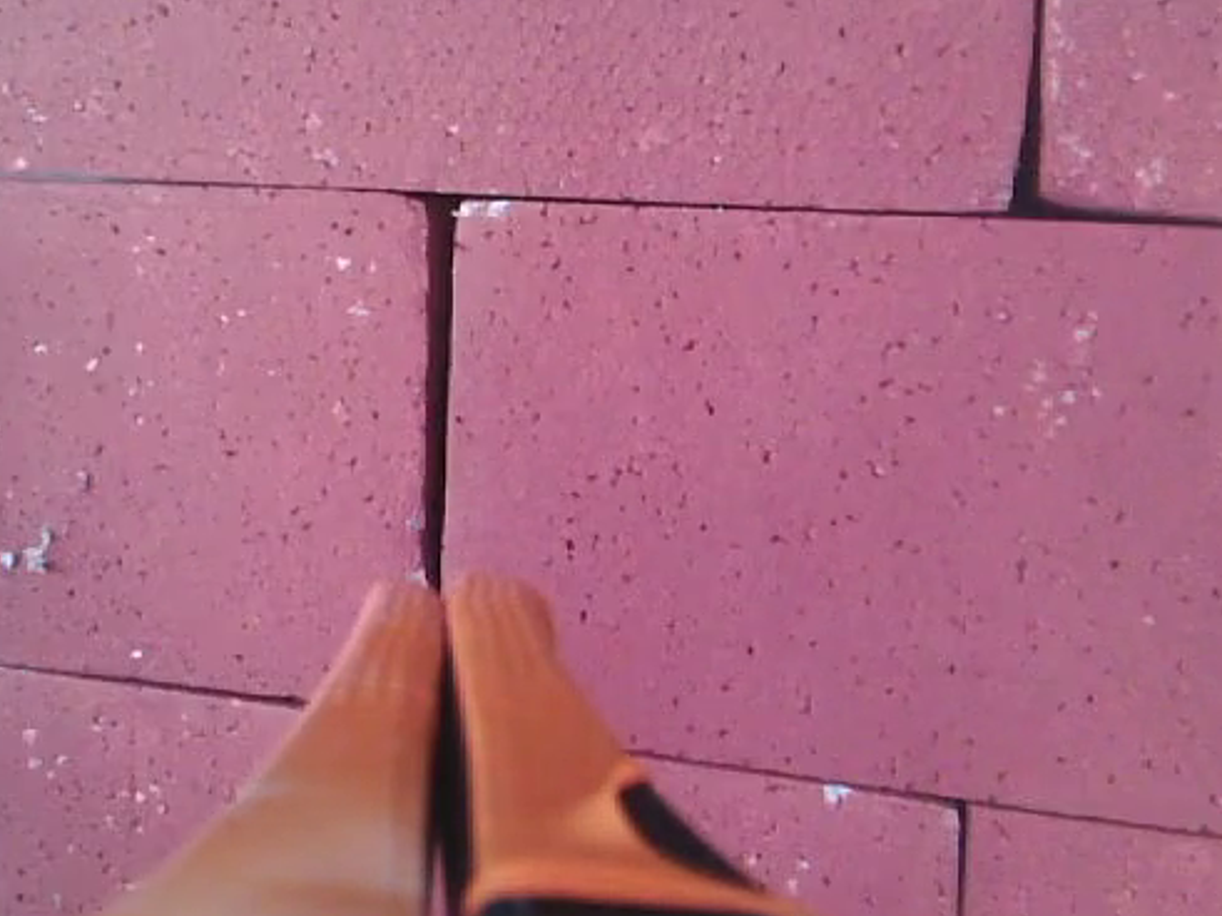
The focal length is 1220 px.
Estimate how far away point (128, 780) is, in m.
0.30
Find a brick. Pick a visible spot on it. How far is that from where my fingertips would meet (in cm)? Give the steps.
Where the fingertips would meet: at (451, 668), depth: about 12.0 cm
Brick: at (877, 501), depth: about 25.2 cm
Ahead = object depth - fingertip depth = 25.2 - 12.0 = 13.2 cm
Right of the fingertips: about 8.7 cm
Down from the fingertips: about 0.1 cm
Straight-line distance = sqrt(ahead^2 + right^2 + down^2) = sqrt(13.2^2 + 8.7^2 + 0.1^2) = 15.8 cm
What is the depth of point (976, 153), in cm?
24.1
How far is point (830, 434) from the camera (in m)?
0.25
